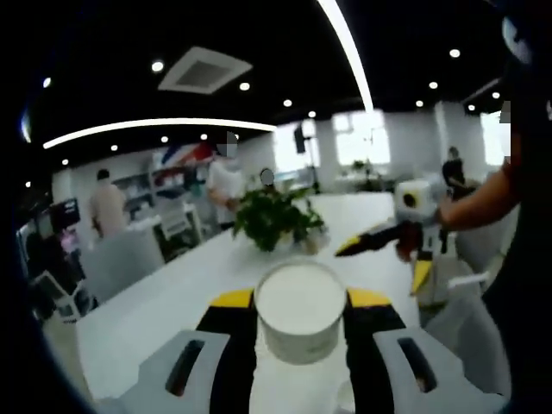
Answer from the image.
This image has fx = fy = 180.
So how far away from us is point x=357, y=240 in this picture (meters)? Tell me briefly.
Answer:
Point x=357, y=240 sits 0.29 m from the camera.
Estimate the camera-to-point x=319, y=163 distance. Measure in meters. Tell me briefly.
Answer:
The camera is separated from point x=319, y=163 by 5.55 m.
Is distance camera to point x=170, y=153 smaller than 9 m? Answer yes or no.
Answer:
Yes
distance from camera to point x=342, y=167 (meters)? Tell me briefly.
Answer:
In camera coordinates, point x=342, y=167 has a depth of 5.27 m.
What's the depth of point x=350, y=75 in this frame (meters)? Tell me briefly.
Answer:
The distance between the lens and point x=350, y=75 is 2.96 m.
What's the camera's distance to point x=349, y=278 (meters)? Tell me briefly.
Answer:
Point x=349, y=278 has a depth from the camera of 0.60 m.
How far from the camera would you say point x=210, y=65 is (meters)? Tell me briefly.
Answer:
Relative to the camera, point x=210, y=65 sits at a depth of 1.42 m.
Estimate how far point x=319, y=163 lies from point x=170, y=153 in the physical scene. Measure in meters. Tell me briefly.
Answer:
The real-world distance between point x=170, y=153 and point x=319, y=163 is approximately 4.63 m.
